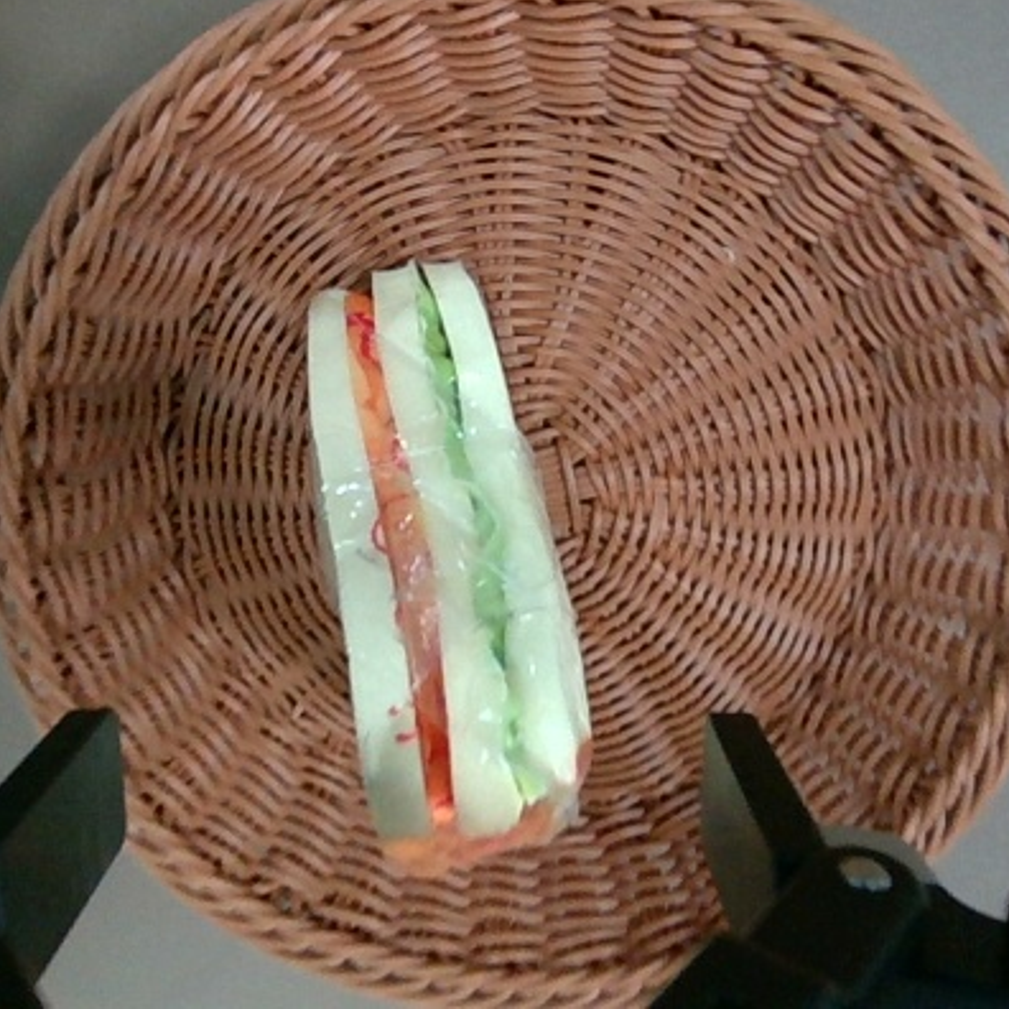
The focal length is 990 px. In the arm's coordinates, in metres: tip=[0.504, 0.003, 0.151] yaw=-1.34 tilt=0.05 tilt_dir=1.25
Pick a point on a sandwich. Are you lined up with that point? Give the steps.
Sandwich: at (439, 543)
Spot straight below the gripper: (444, 624)
Gap right in the picture ≈ -0.003 m
Gap up in the picture ≈ 0.014 m
Picture right, in the arm's axes = (cos(yaw), sin(yaw)) = (cos(-1.34), sin(-1.34)) = (0.229, -0.973)
Picture up, in the arm's axes = (-sin(yaw), cos(yaw)) = (0.973, 0.229)
Move = gap right × picture right + gap up × picture up = -0.003 × (0.229, -0.973) + 0.014 × (0.973, 0.229) = (0.013, 0.006) m
Target = tip + move = (0.504, 0.003) + (0.013, 0.006) = (0.517, 0.009) m
Distance to move = √(0.013² + 0.006²) = 0.014 m
Lined up (within 0.02 m)? 0.014 < 0.02, so yes
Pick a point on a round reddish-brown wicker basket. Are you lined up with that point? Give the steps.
Round reddish-brown wicker basket: at (783, 319)
Spot straight below the gripper: (444, 624)
Gap right in the picture ≈ 0.092 m
Gap up in the picture ≈ 0.060 m
Picture right, in the arm's axes = (cos(yaw), sin(yaw)) = (cos(-1.34), sin(-1.34)) = (0.229, -0.973)
Picture up, in the arm's axes = (-sin(yaw), cos(yaw)) = (0.973, 0.229)
Move = gap right × picture right + gap up × picture up = 0.092 × (0.229, -0.973) + 0.060 × (0.973, 0.229) = (0.079, -0.076) m
Target = tip + move = (0.504, 0.003) + (0.079, -0.076) = (0.583, -0.073) m
Distance to move = √(0.079² + (-0.076)²) = 0.110 m
Lined up (within 0.02 m)? 0.110 ≥ 0.02, so no
